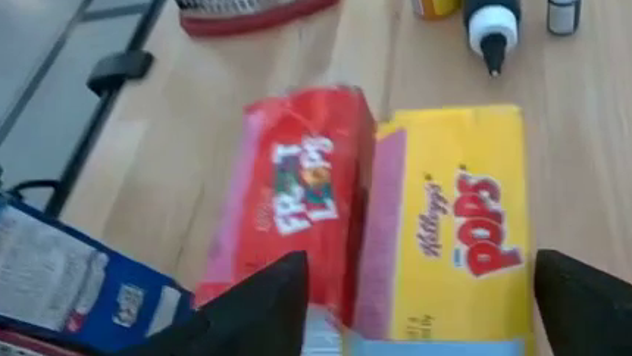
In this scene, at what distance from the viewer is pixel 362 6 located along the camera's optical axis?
0.356 m

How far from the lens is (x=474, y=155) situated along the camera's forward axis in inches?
4.29

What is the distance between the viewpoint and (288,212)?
12.5 cm

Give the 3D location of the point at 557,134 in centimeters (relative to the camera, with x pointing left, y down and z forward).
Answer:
(-12.9, -2.3, 24.1)

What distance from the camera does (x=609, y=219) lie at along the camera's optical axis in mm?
207

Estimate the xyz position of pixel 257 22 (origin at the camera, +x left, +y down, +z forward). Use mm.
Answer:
(44, -121, 382)

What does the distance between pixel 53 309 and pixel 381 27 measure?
0.258 metres

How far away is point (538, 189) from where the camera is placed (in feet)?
0.752

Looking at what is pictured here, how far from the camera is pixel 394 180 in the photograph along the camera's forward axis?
114 millimetres

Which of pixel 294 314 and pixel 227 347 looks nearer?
pixel 227 347

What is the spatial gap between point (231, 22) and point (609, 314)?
0.369 m

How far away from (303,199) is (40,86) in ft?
7.253

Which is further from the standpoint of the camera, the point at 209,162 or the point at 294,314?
the point at 209,162

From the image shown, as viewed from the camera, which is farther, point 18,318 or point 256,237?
point 18,318

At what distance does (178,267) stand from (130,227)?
54mm

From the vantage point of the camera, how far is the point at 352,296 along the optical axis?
0.113 meters

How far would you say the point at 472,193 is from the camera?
10.4 centimetres

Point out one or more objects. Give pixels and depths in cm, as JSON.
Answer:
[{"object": "red carton", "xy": [291, 221], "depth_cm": 12.3}]
